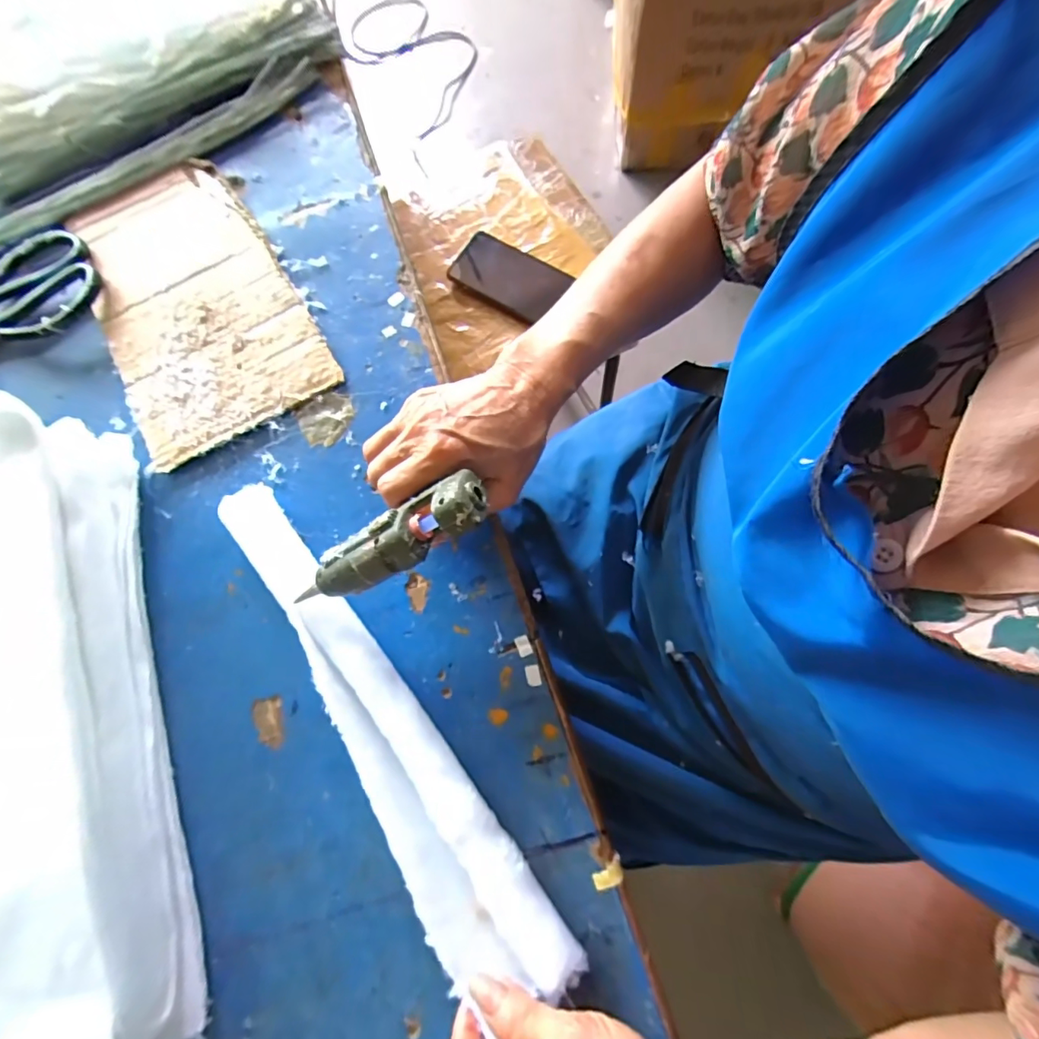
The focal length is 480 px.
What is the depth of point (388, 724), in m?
0.275
